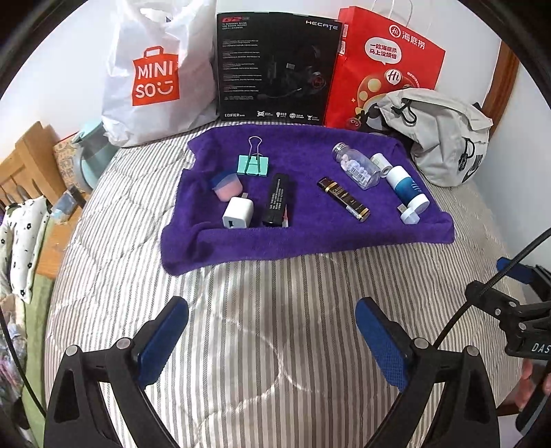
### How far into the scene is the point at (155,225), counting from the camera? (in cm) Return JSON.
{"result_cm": 24.1}

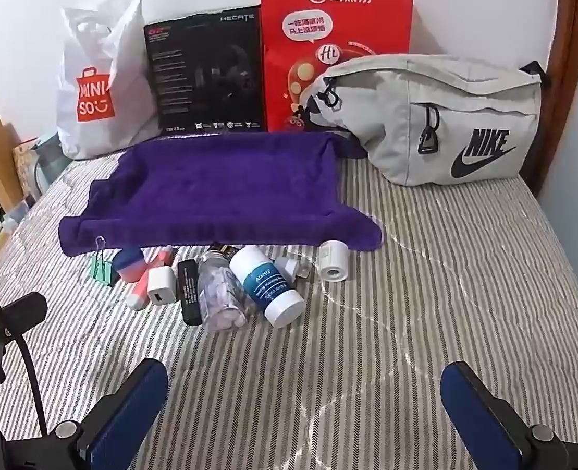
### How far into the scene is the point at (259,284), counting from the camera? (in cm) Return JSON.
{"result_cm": 27.4}

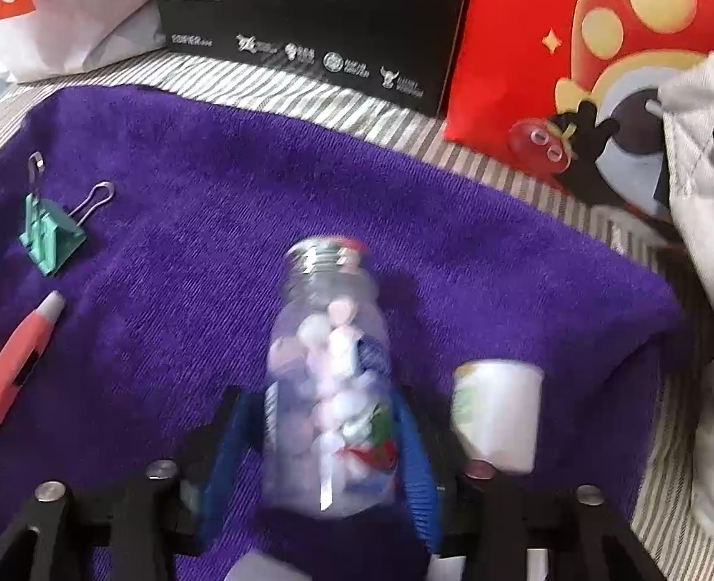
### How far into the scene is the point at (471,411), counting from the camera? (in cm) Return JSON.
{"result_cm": 10.4}

